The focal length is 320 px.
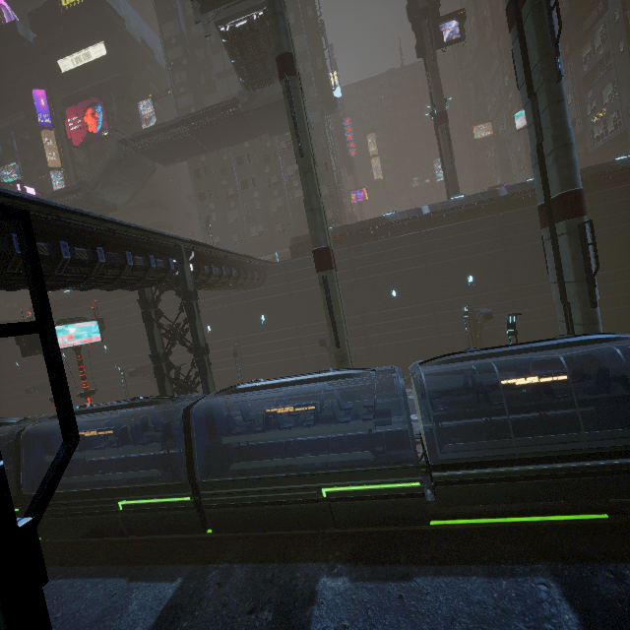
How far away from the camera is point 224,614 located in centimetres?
963

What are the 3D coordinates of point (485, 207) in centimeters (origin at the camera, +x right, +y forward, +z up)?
(1378, 2542, 870)

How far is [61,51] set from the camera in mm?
43594

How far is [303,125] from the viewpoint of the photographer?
14578 mm

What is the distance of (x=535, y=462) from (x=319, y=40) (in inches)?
1841

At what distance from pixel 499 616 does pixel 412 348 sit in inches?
782

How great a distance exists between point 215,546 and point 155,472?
3902 millimetres

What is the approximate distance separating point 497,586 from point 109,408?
15127mm

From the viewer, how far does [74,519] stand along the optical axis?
42.6ft

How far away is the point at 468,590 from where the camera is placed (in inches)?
353

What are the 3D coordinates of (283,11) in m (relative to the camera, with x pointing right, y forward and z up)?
(-1.44, 14.59, 14.06)

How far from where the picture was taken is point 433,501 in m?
11.8

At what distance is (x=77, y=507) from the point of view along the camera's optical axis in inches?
507

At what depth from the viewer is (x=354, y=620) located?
8.72m

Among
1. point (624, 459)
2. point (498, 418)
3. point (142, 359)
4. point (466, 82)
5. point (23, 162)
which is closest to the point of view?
point (624, 459)

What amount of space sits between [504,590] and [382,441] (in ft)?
17.7

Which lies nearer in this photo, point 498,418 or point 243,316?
point 498,418

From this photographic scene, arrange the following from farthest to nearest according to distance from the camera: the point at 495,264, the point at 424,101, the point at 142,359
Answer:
the point at 424,101, the point at 142,359, the point at 495,264

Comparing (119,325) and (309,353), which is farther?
(119,325)

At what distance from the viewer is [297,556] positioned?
1133 centimetres

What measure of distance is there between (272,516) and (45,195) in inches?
1610

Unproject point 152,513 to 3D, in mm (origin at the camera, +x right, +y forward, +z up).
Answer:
(-6307, 12195, -7679)

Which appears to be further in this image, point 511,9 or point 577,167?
point 511,9
